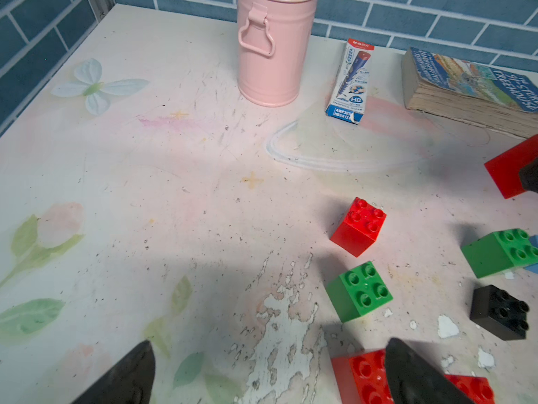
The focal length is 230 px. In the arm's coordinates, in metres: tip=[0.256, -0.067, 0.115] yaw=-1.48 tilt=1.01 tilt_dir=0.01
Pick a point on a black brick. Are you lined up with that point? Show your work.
Black brick: at (500, 312)
Going straight down, the gripper lands at: (251, 350)
Error right in the image ~ 0.216 m
Error up in the image ~ 0.026 m
Image right, in the arm's axes = (cos(yaw), sin(yaw)) = (cos(-1.48), sin(-1.48)) = (0.091, -0.996)
Image up, in the arm's axes = (-sin(yaw), cos(yaw)) = (0.996, 0.091)
Move = error right * image right + error up * image up = 0.216 * (0.091, -0.996) + 0.026 * (0.996, 0.091) = (0.046, -0.213) m
Target = tip + move = (0.256, -0.067) + (0.046, -0.213) = (0.302, -0.280) m
Distance to move = sqrt(0.046**2 + (-0.213)**2) = 0.218 m
Lined up (within 0.02 m)? 0.218 >= 0.02, so no
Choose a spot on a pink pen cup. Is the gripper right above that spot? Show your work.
Pink pen cup: at (274, 50)
Going straight down, the gripper lands at: (251, 350)
Error right in the image ~ 0.011 m
Error up in the image ~ 0.280 m
Image right, in the arm's axes = (cos(yaw), sin(yaw)) = (cos(-1.48), sin(-1.48)) = (0.091, -0.996)
Image up, in the arm's axes = (-sin(yaw), cos(yaw)) = (0.996, 0.091)
Move = error right * image right + error up * image up = 0.011 * (0.091, -0.996) + 0.280 * (0.996, 0.091) = (0.280, 0.015) m
Target = tip + move = (0.256, -0.067) + (0.280, 0.015) = (0.536, -0.052) m
Distance to move = sqrt(0.280**2 + 0.015**2) = 0.280 m
Lined up (within 0.02 m)? 0.280 >= 0.02, so no
